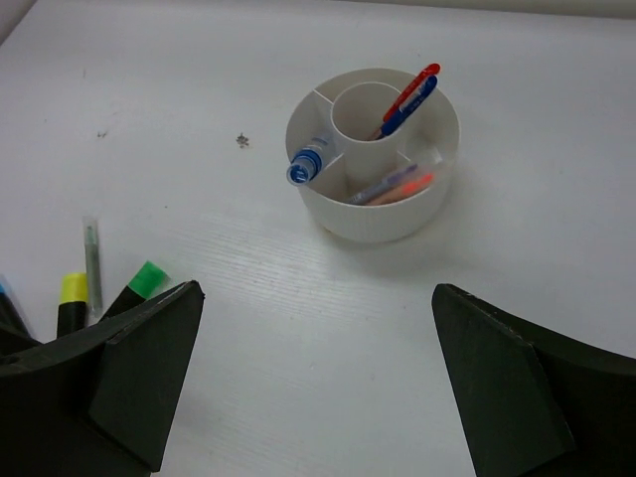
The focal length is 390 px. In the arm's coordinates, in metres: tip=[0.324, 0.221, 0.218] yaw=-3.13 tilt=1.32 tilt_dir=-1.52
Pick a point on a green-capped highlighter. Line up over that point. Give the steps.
Green-capped highlighter: at (151, 277)
Where the gripper would land: (355, 369)
Error right in the picture ≈ -0.200 m
Error up in the picture ≈ 0.090 m
Picture right, in the arm's axes = (cos(yaw), sin(yaw)) = (cos(-3.13), sin(-3.13)) = (-1.000, -0.012)
Picture up, in the arm's axes = (-sin(yaw), cos(yaw)) = (0.012, -1.000)
Move = error right × picture right + error up × picture up = -0.200 × (-1.000, -0.012) + 0.090 × (0.012, -1.000) = (0.201, -0.088) m
New position = tip + move = (0.324, 0.221) + (0.201, -0.088) = (0.525, 0.133) m
Length of the move = √(0.201² + (-0.088)²) = 0.219 m
Already lined up (within 0.02 m)? 0.219 ≥ 0.02, so no
